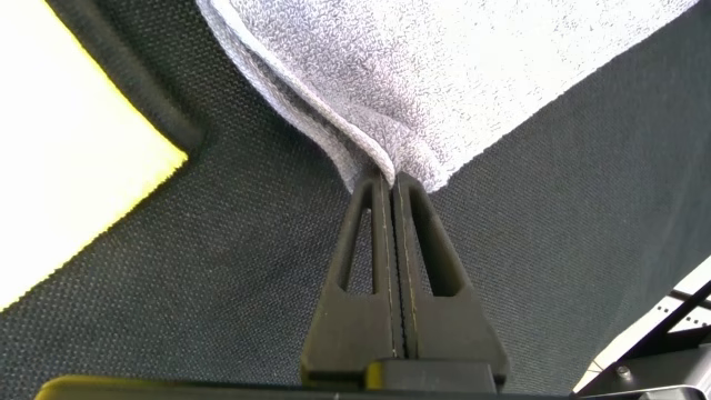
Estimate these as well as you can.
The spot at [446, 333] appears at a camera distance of 8 cm.
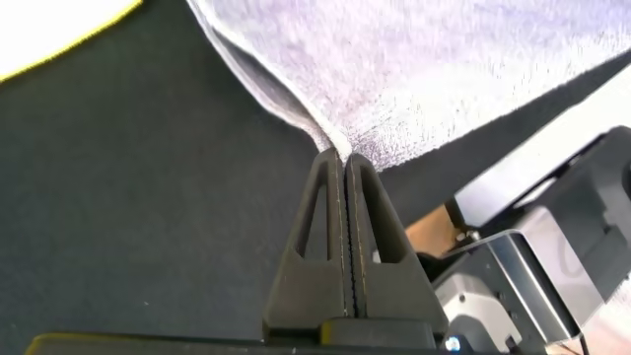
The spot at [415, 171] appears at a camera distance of 31 cm.
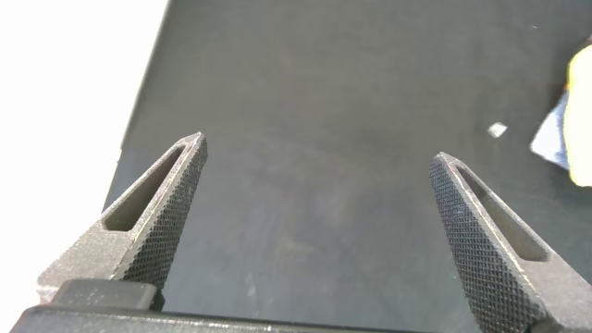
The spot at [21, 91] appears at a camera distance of 30 cm.
